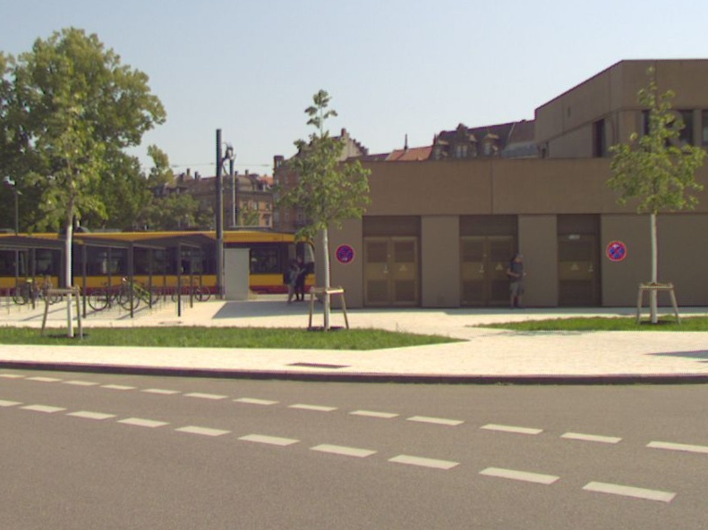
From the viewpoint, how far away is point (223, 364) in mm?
13043

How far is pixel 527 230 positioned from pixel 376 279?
15.9 feet

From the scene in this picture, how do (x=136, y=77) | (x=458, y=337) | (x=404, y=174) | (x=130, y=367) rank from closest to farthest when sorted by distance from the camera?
(x=130, y=367)
(x=458, y=337)
(x=404, y=174)
(x=136, y=77)

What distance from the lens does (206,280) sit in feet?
142

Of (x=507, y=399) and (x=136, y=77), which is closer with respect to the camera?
(x=507, y=399)

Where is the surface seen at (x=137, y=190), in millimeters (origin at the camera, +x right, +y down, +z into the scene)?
(-18068, -5988, 72528)

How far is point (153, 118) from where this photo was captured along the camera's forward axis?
6992 centimetres

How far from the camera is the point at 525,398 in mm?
10241

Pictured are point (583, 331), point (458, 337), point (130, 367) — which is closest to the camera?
point (130, 367)

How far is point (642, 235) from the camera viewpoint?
1142 inches

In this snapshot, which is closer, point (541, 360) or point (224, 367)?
point (224, 367)

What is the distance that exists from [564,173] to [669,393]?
1852 cm

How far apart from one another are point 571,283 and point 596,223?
1.98m

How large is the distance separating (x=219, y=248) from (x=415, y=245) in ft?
37.1

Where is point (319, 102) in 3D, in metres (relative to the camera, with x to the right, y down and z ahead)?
(-0.84, -3.76, 21.16)

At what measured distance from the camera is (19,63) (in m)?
74.6

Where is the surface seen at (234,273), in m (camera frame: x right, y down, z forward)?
(-4.91, 0.31, 36.18)

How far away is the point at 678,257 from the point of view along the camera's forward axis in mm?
29087

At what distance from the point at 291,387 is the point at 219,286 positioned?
26.2 meters

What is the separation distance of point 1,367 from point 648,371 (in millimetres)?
9130

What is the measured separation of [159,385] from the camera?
11084 mm

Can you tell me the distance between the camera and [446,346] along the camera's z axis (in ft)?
57.0
